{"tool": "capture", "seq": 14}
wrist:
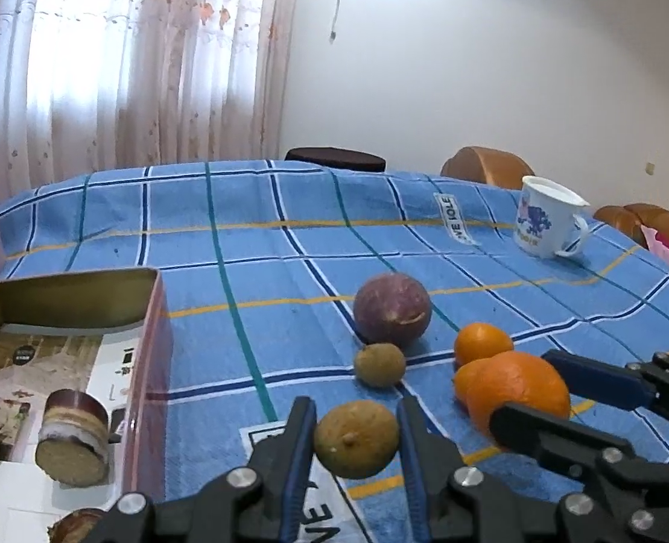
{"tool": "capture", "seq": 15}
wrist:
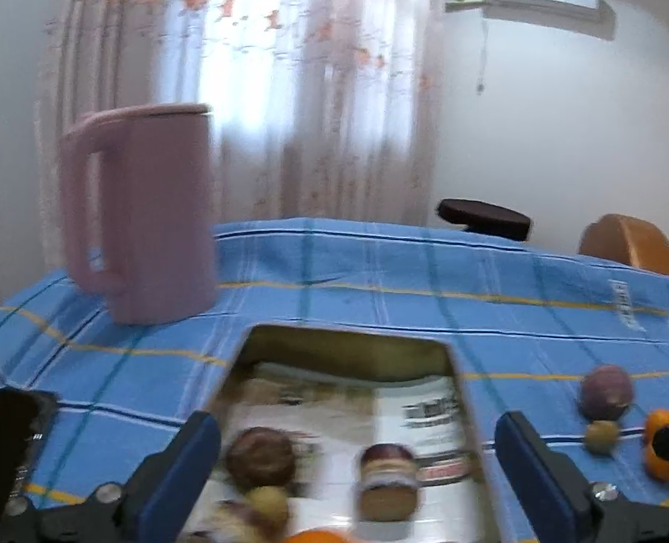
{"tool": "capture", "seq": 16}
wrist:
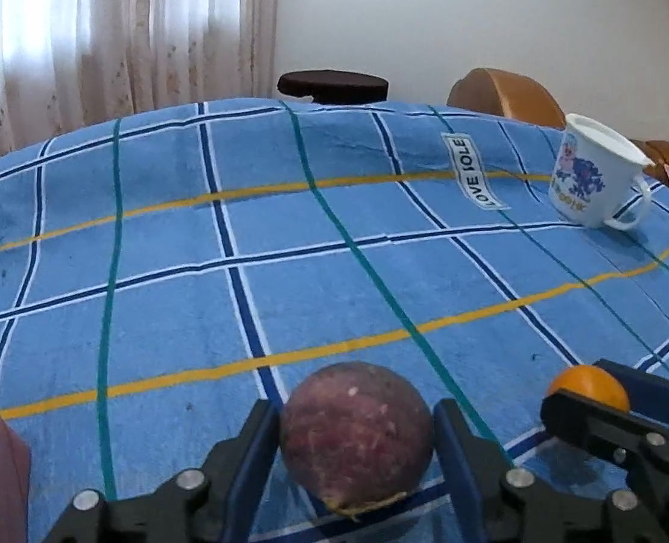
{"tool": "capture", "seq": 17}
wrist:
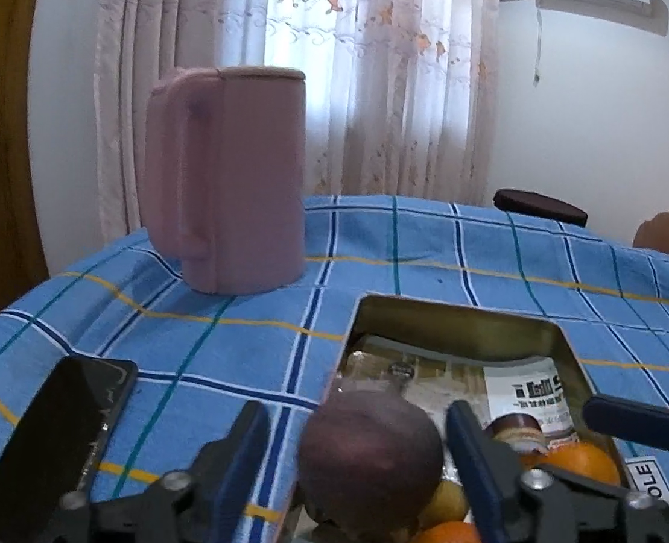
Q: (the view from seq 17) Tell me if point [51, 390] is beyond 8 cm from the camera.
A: yes
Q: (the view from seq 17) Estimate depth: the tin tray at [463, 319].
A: approximately 24.9 cm
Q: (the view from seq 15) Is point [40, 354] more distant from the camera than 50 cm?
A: no
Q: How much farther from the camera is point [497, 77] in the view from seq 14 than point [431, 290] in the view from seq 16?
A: 191.0 cm
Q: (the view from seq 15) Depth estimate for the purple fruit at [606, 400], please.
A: approximately 21.4 cm
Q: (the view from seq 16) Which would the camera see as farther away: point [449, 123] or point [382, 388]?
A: point [449, 123]
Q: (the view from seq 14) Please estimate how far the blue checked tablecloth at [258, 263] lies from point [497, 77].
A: approximately 253.7 cm
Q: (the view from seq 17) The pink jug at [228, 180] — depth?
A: approximately 31.0 cm
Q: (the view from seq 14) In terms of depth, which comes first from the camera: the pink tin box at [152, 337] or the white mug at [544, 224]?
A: the pink tin box
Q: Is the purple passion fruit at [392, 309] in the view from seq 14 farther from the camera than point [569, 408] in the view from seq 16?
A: yes
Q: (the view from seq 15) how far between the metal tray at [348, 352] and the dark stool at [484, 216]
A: approximately 195.1 cm
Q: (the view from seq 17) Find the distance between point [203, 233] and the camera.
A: approximately 32.3 cm
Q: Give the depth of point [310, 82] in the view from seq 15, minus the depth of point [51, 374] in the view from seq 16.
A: 118.1 cm
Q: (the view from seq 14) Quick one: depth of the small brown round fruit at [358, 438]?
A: approximately 9.7 cm
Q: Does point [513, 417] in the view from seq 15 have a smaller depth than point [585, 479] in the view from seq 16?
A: yes
